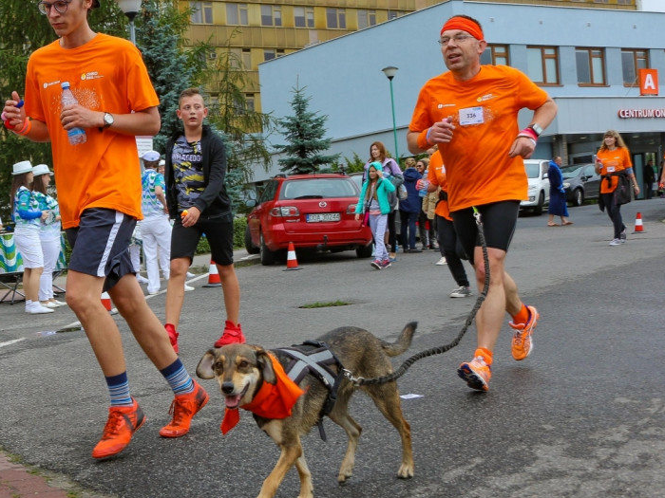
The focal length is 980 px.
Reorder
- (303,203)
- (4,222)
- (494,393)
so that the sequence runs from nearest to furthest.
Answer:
1. (494,393)
2. (303,203)
3. (4,222)

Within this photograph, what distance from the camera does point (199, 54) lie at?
121 ft

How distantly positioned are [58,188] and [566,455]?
280 centimetres

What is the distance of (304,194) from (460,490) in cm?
1590

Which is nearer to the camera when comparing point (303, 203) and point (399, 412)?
point (399, 412)

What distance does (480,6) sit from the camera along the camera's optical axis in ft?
152

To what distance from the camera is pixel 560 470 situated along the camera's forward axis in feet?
13.9

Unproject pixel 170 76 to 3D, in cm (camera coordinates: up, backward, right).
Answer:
(587, -3307, -549)

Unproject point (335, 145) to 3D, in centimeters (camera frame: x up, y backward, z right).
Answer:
(560, -5327, 17)

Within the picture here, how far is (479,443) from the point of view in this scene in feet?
15.5

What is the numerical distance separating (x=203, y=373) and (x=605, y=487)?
5.46 feet

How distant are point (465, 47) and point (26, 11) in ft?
95.4

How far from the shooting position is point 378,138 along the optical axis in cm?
4959

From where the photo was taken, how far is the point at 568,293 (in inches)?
415

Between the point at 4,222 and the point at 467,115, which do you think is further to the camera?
the point at 4,222

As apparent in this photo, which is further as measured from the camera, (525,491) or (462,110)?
(462,110)

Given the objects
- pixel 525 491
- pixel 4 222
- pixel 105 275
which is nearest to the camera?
pixel 525 491

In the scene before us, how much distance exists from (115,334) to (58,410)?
1455 millimetres

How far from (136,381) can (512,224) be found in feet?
9.44

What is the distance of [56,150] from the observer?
16.4 feet

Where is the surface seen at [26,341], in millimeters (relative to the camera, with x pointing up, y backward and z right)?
(-967, -10127, -3214)

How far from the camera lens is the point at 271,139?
59.0m

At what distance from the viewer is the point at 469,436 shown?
4866 mm
